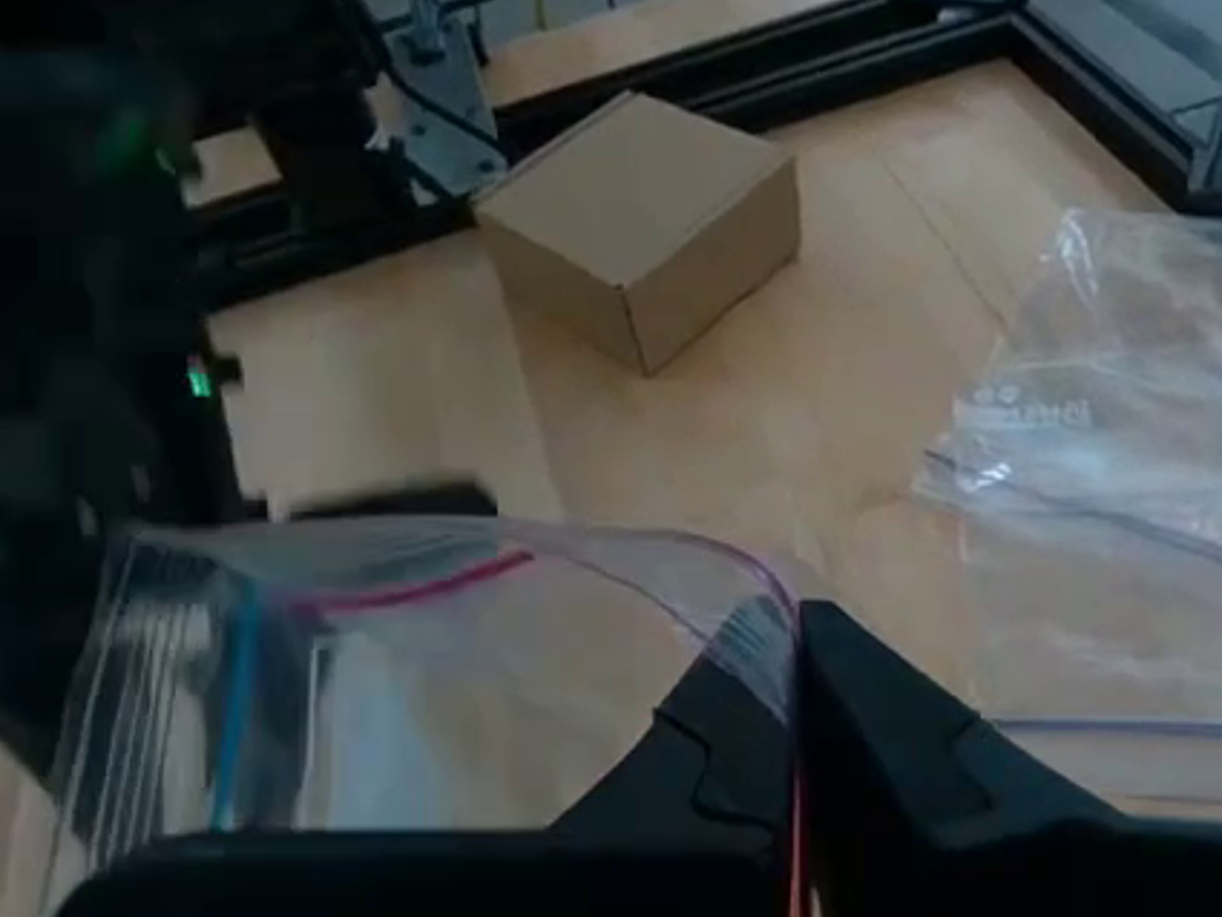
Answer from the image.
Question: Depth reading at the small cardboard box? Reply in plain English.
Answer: Maybe 0.392 m.

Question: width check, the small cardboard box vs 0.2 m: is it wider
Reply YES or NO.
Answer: NO.

